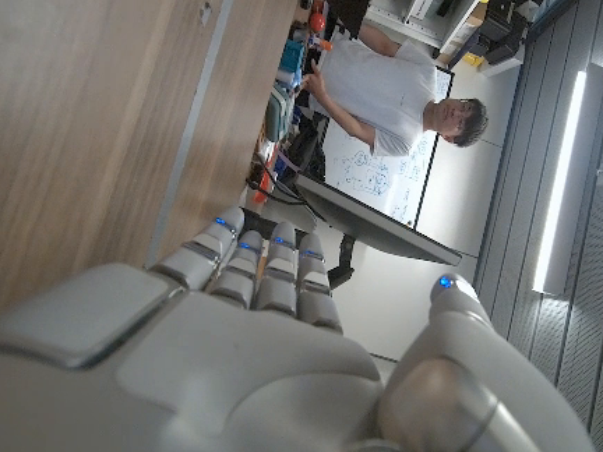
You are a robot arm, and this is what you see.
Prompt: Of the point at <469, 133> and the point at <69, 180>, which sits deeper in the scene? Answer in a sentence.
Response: The point at <469, 133>, it's more distant.

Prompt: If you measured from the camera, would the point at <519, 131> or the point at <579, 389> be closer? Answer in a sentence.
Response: The point at <579, 389> sits closer.

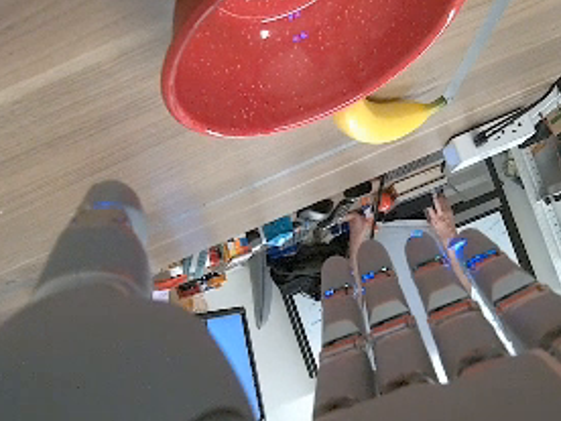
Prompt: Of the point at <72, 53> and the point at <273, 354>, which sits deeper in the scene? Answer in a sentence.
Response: The point at <273, 354>, it's more distant.

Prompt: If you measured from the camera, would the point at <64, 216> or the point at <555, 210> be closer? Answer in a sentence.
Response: The point at <64, 216> sits closer.

